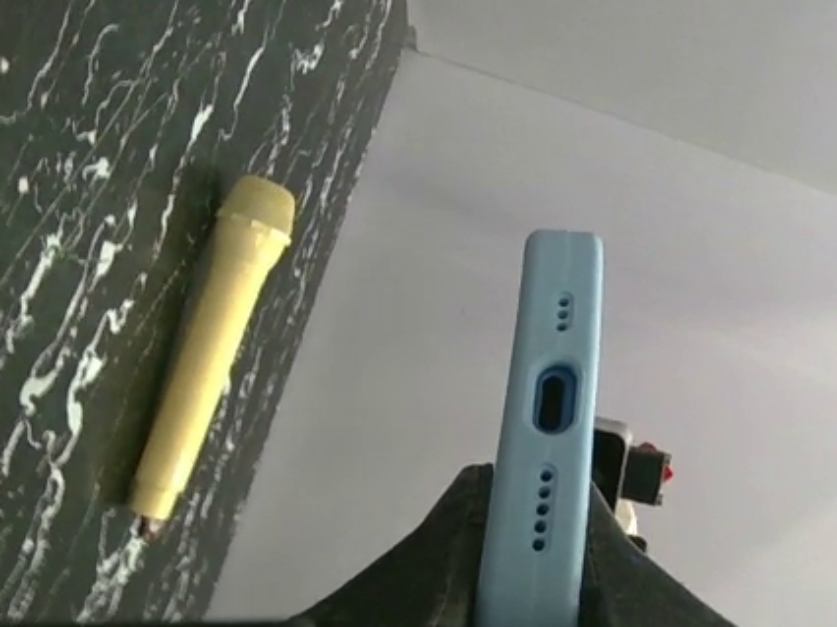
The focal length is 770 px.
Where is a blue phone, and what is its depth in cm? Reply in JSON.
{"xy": [525, 614], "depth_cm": 8.5}
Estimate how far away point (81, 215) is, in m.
0.36
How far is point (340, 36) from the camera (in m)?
0.65
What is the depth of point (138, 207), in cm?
40.9
